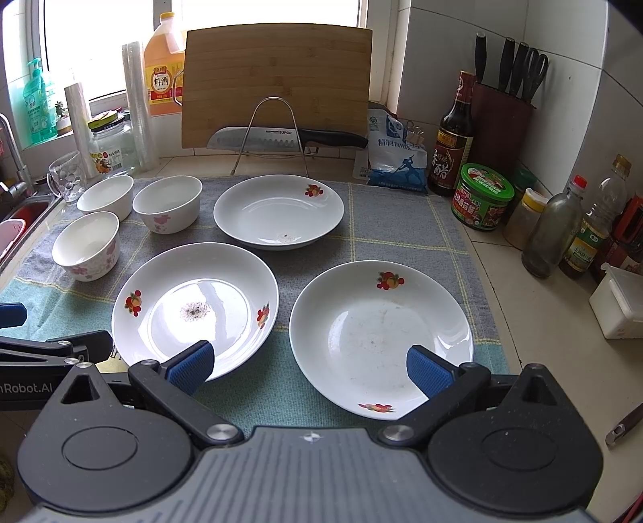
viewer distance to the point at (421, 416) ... 6 cm.
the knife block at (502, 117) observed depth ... 40 cm.
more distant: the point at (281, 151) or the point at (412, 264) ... The point at (281, 151).
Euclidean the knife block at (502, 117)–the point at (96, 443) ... 61 cm.
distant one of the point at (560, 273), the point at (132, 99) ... The point at (132, 99).
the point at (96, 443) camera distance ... 4 cm.
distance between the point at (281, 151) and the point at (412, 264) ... 32 cm.
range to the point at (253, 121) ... 49 cm.
